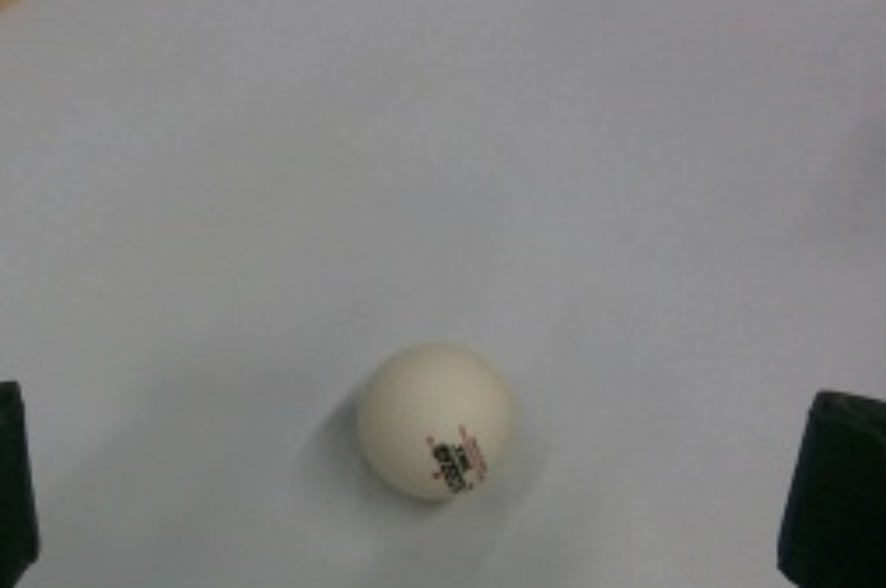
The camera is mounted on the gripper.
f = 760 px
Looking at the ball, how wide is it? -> Roughly 39 mm.
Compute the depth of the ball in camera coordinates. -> Roughly 180 mm.
